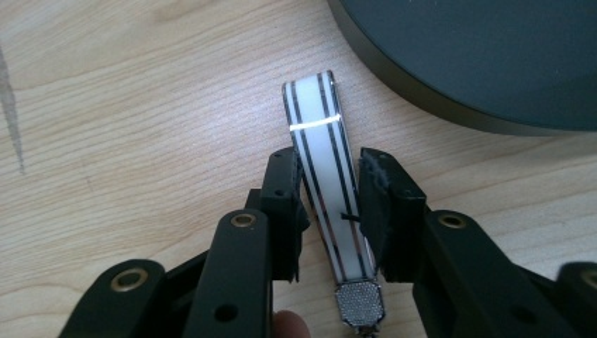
The estimated depth of pixel (76, 297) from the camera is 143 mm.
The estimated depth of pixel (568, 121) from the camera is 74 mm.
The estimated depth of pixel (58, 93) from the camera is 140 mm.
The estimated depth of pixel (280, 48) from the camera is 118 mm.
